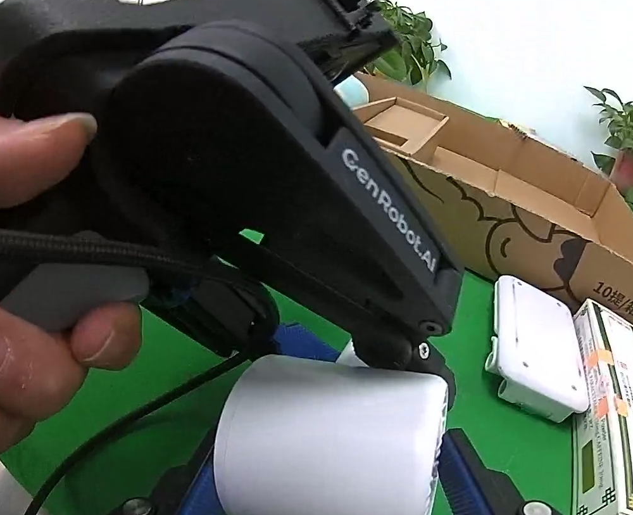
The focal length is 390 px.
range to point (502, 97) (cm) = 109.5
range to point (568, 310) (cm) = 23.1
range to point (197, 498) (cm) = 7.4
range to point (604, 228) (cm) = 42.3
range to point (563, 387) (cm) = 16.5
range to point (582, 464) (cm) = 14.1
